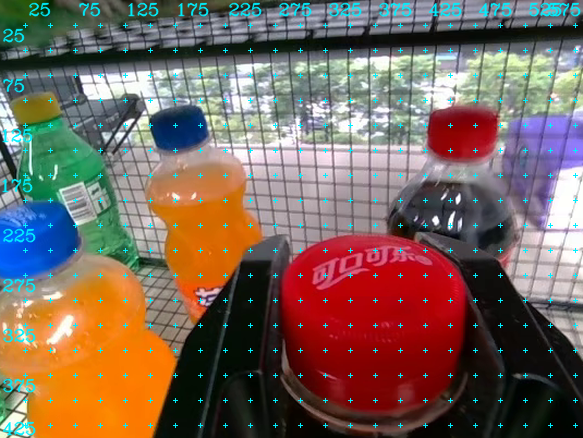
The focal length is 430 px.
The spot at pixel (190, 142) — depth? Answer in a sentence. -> It's 234 mm away.
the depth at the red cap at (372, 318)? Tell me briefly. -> Roughly 65 mm from the viewpoint.
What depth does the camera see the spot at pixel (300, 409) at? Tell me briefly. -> 75 mm from the camera.
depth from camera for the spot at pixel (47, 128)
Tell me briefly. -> Close to 296 mm.
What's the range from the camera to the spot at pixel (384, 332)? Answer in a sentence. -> I'd say 63 mm.
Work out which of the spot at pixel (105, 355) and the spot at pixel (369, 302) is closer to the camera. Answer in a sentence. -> The spot at pixel (369, 302) is closer.
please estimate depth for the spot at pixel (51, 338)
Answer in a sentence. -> I'd estimate 145 mm.
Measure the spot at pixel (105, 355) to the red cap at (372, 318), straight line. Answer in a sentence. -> I'd say 129 mm.
